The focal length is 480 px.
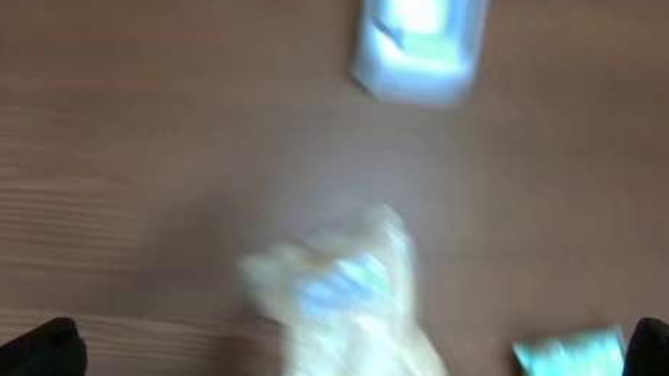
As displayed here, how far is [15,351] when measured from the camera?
3.02 inches

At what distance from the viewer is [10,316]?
0.415m

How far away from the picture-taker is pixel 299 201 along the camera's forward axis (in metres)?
0.465

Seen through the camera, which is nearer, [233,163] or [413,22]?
[413,22]

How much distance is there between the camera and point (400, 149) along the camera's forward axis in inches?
19.17

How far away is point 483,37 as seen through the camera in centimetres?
52.0

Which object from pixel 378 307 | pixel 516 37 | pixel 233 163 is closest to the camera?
pixel 378 307

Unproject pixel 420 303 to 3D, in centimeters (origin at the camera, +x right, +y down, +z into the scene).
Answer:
(8.4, 11.2, 46.4)

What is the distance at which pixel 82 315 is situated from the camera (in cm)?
42.3

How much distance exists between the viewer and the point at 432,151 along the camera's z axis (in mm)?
491

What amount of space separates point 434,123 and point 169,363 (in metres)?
0.346

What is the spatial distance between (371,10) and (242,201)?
8.50 inches

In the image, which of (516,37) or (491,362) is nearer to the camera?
(491,362)

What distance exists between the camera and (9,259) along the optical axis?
422mm

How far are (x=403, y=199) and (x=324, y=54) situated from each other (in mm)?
171

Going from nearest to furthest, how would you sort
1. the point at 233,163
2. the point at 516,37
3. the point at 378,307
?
1. the point at 378,307
2. the point at 233,163
3. the point at 516,37

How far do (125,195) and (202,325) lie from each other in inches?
5.60

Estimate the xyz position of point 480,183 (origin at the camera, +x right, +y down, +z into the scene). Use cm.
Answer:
(15.1, -0.5, 49.2)

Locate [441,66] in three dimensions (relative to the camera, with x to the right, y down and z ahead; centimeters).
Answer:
(9.8, -11.2, 43.6)

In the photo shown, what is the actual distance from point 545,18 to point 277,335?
448 millimetres

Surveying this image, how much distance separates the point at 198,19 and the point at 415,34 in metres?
0.221

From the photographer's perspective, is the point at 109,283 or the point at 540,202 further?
the point at 540,202

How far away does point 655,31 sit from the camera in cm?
55.0
